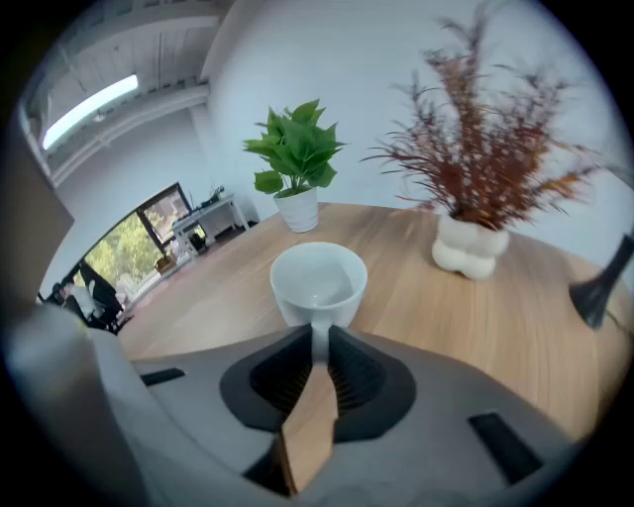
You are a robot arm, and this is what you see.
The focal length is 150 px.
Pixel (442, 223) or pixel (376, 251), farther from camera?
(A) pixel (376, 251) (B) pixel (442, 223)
(A)
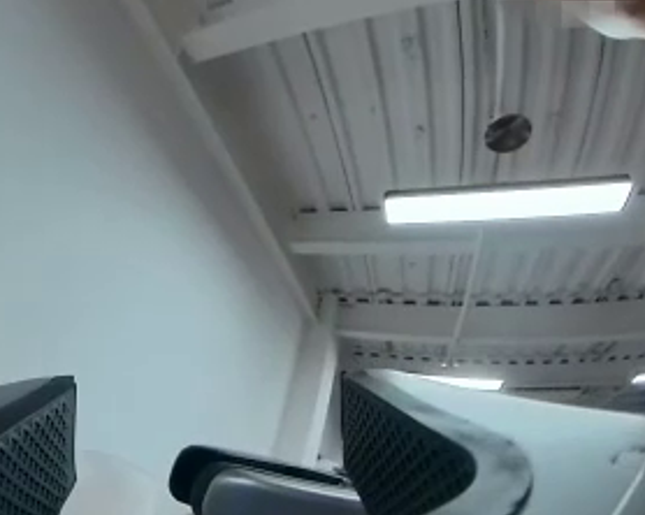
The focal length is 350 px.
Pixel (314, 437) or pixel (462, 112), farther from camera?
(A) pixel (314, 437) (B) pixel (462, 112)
(A)
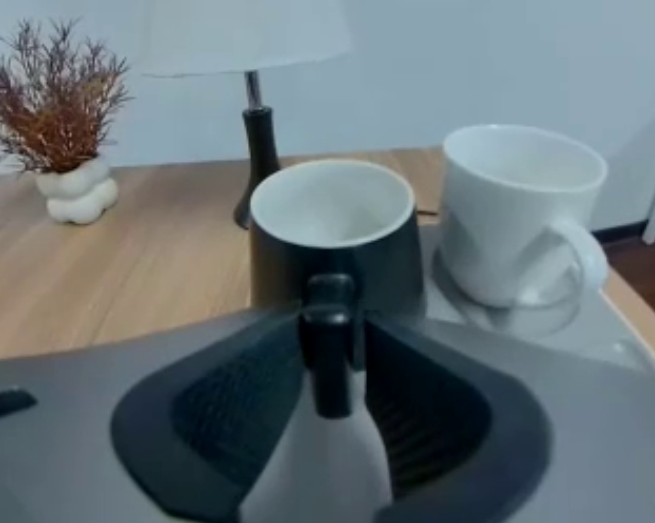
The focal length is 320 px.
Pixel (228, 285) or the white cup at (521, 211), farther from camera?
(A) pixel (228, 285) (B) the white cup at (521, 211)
(A)
